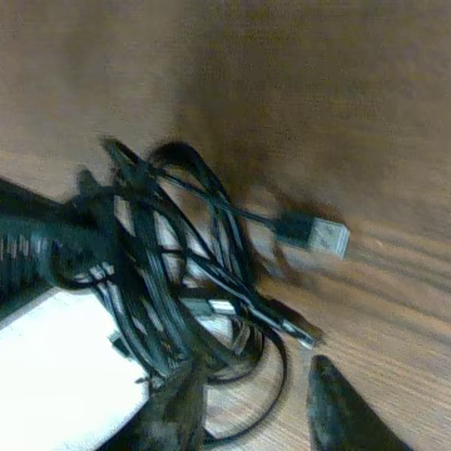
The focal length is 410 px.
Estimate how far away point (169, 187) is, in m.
0.217
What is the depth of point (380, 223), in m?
0.161
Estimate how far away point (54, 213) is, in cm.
17.2
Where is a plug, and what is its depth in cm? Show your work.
Pixel: (307, 232)
Edge pixels: (275, 223), (346, 243)
Size in the image = √((346 − 275)² + (243 − 223)²) = 74 px
Actual size ≈ 3.3 cm
Depth = focal length × actual size ÷ size in the image = 410 × 3.3 ÷ 74 = 18.3 cm
